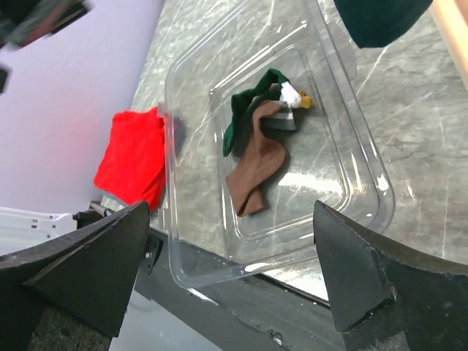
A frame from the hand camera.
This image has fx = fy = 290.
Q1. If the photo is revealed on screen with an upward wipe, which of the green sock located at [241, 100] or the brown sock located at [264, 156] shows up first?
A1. the brown sock

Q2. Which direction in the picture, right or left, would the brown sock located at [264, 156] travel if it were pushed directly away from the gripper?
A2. right

